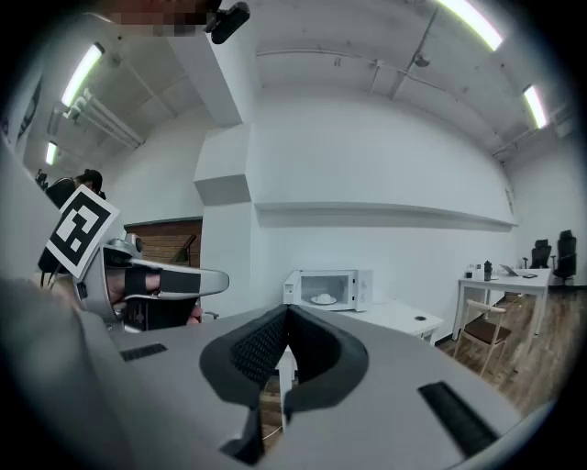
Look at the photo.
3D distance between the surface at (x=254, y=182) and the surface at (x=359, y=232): 91.6 cm
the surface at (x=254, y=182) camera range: 97.0 cm
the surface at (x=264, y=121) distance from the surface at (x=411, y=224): 164.9 cm
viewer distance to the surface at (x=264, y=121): 105.2 cm
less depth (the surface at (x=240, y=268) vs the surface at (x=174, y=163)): the surface at (x=240, y=268)
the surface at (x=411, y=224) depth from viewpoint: 105.0 cm
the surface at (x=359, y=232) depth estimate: 106.5 cm
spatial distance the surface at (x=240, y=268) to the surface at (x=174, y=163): 131.4 cm
